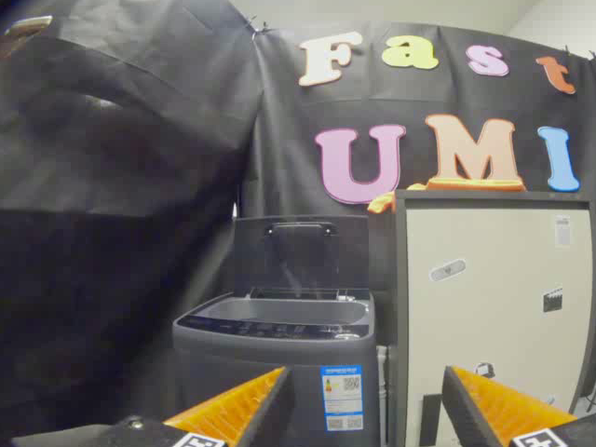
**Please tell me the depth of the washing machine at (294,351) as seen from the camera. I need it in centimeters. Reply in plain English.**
Looking through the camera, the washing machine at (294,351) is about 43.3cm away.

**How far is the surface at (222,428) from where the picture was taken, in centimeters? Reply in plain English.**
The range from the camera to the surface at (222,428) is 8.4cm.

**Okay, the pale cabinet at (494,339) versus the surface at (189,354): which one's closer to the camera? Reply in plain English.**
From the camera's viewpoint, the closer of the pale cabinet at (494,339) and the surface at (189,354) is the pale cabinet at (494,339).

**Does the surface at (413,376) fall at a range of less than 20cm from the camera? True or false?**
false

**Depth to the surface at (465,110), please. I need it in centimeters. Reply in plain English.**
The surface at (465,110) appears at a camera distance of 85.9cm.

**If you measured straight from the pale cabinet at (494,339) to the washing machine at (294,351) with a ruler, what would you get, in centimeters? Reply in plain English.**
The straight-line distance between the pale cabinet at (494,339) and the washing machine at (294,351) is 31.7cm.

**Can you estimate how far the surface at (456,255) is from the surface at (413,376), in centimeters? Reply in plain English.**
The surface at (413,376) and the surface at (456,255) are 22.9cm apart.

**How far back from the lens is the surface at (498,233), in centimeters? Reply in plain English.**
The depth of the surface at (498,233) is 38.4cm.

